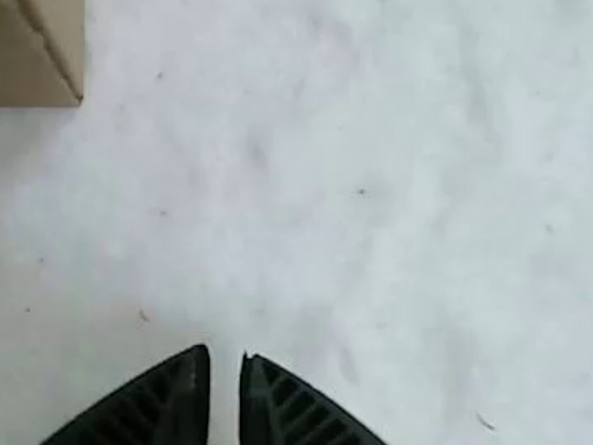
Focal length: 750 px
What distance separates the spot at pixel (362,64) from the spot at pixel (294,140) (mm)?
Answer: 21 millimeters.
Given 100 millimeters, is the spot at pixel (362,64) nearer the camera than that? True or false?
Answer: False.
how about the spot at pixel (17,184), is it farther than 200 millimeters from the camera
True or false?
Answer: False.
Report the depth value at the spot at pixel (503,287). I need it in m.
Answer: 0.152 meters.
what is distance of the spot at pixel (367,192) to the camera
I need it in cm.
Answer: 15.2 centimeters.
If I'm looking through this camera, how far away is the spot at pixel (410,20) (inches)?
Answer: 6.2 inches.
